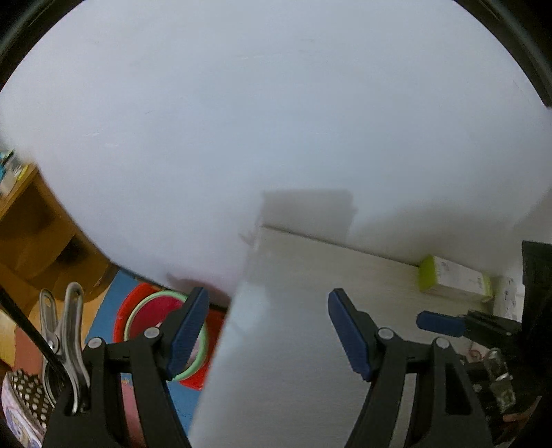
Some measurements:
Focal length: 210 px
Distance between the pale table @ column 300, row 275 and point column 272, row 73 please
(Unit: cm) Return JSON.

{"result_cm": 24.4}

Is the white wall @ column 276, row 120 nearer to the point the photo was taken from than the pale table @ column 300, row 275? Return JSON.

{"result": true}

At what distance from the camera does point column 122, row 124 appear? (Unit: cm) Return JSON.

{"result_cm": 21.6}

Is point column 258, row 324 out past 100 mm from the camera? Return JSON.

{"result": true}

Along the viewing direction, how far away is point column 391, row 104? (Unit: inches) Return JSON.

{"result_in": 5.8}

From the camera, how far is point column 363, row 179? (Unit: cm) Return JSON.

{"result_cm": 22.3}

